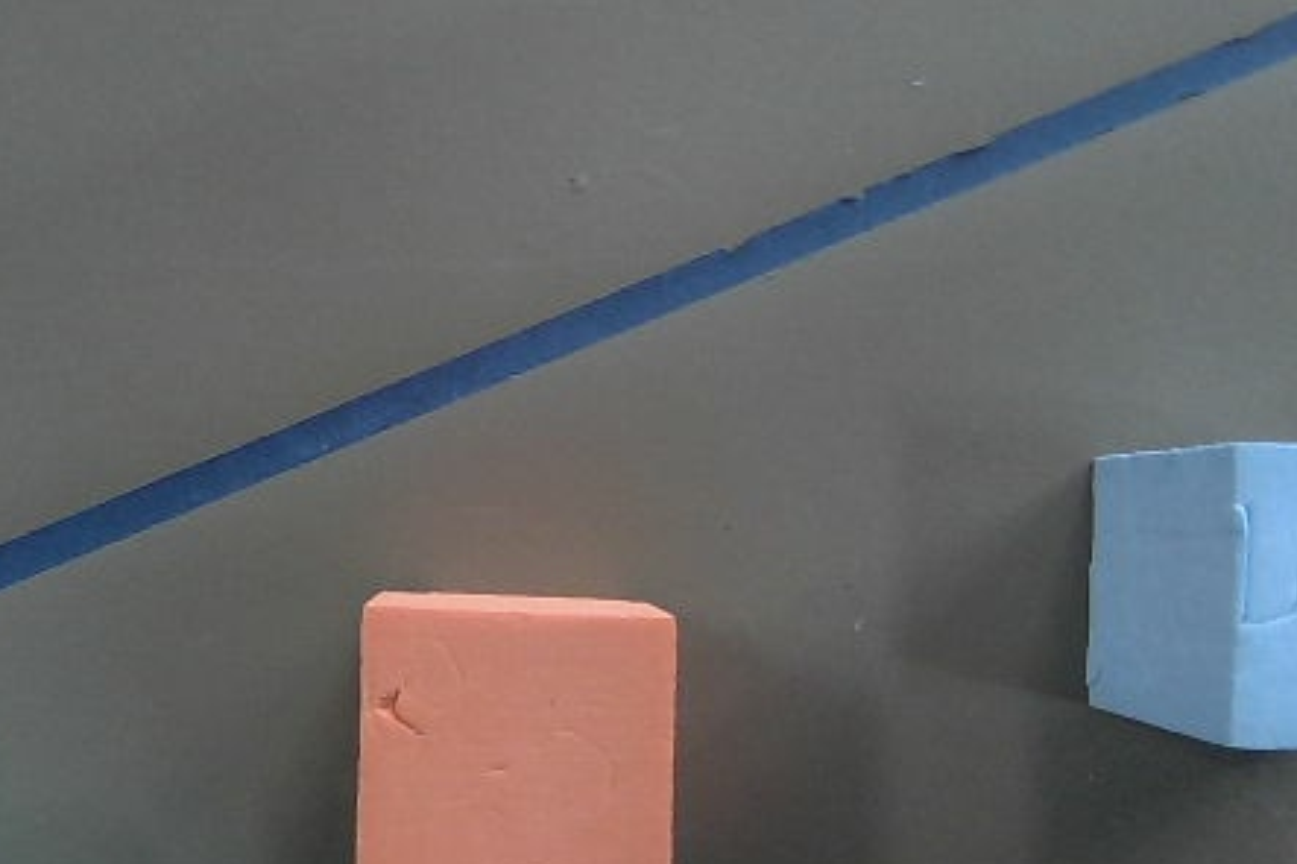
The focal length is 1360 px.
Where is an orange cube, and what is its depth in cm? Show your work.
Position in the image: (516, 774)
Edge pixels: (362, 753), (672, 761)
Apparent span = √((672 - 362)² + (761 - 753)²) = 310 px
Real span ≈ 6.1 cm
Depth = focal length · real span / apparent span = 1360 · 6.1 / 310 = 26.8 cm
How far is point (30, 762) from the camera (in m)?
0.33
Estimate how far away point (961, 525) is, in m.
0.33
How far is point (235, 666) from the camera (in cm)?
32.7
